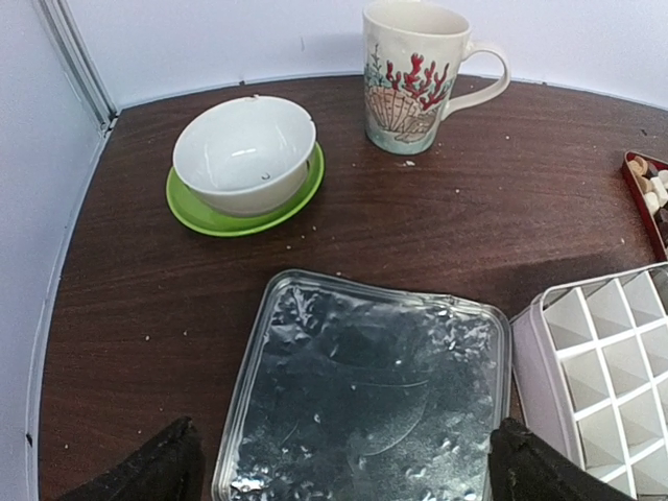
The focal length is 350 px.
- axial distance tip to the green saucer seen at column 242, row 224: 21.2 centimetres
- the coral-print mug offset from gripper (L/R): right by 5.3 centimetres
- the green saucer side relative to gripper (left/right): left
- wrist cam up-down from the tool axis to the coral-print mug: up by 12.1 centimetres
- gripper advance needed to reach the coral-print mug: 23.1 centimetres
